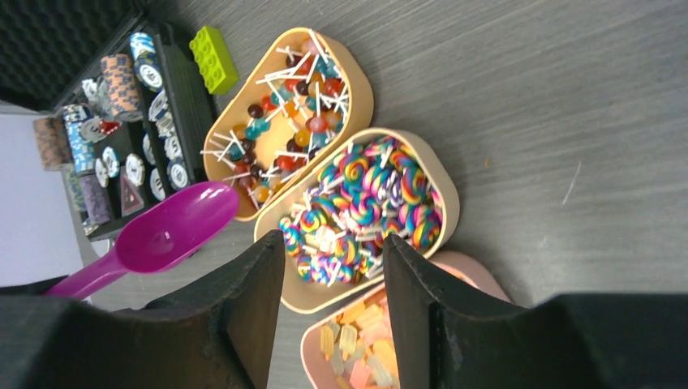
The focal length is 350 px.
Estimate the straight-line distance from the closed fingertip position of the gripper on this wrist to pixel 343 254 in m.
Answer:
0.15

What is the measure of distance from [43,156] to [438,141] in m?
0.53

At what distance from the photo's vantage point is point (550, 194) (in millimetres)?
230

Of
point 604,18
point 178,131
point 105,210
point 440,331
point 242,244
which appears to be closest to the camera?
point 440,331

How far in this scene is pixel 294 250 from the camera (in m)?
0.35

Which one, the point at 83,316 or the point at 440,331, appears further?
the point at 440,331

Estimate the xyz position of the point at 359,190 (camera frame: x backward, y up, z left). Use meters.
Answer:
(-0.282, 0.006, -0.016)

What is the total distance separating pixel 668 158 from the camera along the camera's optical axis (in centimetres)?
19.5

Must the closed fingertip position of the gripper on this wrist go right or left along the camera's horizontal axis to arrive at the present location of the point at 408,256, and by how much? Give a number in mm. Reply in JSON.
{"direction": "right", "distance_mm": 25}

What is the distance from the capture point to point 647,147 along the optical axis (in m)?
0.20

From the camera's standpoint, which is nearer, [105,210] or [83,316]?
[83,316]

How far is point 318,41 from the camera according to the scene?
26.3 centimetres

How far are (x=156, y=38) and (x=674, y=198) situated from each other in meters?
0.45

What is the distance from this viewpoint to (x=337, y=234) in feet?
1.00

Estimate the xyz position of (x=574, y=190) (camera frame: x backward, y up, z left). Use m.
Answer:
(-0.222, 0.006, -0.149)

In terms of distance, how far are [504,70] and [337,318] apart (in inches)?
9.74

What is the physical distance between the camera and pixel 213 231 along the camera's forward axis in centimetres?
33.3

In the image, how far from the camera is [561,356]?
3.7 centimetres

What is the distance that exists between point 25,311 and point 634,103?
0.27 m

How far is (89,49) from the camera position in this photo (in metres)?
0.44

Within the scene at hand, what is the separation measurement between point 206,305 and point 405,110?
0.24 metres

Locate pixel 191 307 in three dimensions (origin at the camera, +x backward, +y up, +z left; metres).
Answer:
(-0.070, -0.022, 0.030)

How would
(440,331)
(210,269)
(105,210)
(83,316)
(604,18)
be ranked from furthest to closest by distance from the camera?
1. (105,210)
2. (210,269)
3. (604,18)
4. (440,331)
5. (83,316)

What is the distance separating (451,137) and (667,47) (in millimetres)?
124

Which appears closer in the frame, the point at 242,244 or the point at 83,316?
the point at 83,316

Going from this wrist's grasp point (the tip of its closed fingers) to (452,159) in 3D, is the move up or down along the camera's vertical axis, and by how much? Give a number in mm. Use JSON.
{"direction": "up", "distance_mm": 48}

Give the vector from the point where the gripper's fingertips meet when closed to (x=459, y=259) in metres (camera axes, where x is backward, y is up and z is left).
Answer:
(-0.097, -0.025, -0.087)
